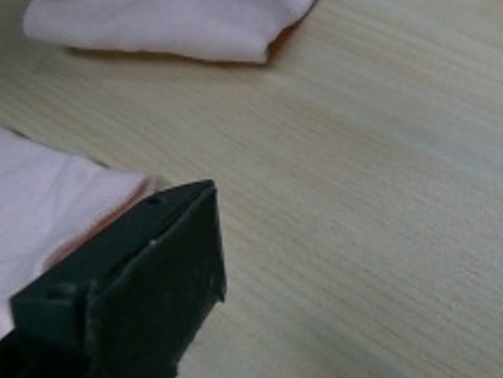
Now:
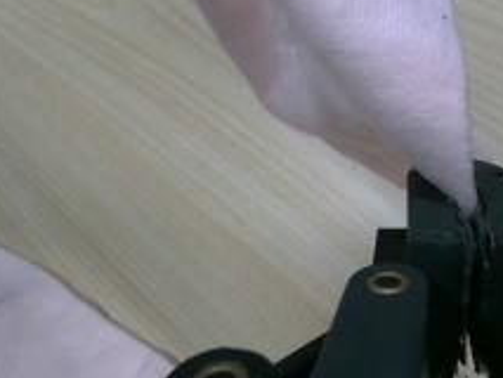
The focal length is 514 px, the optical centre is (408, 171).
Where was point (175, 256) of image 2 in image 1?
[101, 70]
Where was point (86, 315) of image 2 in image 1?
out of view
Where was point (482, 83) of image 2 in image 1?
out of view
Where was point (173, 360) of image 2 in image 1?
[98, 163]
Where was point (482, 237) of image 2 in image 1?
on the gripper
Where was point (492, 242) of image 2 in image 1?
on the gripper
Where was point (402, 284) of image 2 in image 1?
on the gripper
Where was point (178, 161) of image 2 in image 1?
out of view
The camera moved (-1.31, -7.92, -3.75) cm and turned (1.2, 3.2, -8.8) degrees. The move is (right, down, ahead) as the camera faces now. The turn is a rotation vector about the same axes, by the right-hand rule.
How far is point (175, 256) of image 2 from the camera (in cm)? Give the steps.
In image 1: (101, 70)
Lens distortion: small
Without the rotation = (101, 70) rotated by (-1.2, -3.2, 8.8) degrees = (82, 28)
Disparity in y = 28 − 256 = -228 px
Pixels from centre = 28 − 171 = -143 px
Depth = (focal length × move down − pixels from centre × move ahead) ÷ disparity = (514 × (-7.92) − (-143) × (-3.75)) ÷ (-228) = (-4070.88 − 536.25) ÷ (-228) = -4607.13 ÷ (-228) = 20.2 cm
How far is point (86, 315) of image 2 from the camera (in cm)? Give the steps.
In image 1: out of view, so can't triangulate
Depth by eye ≈ 18.4 cm
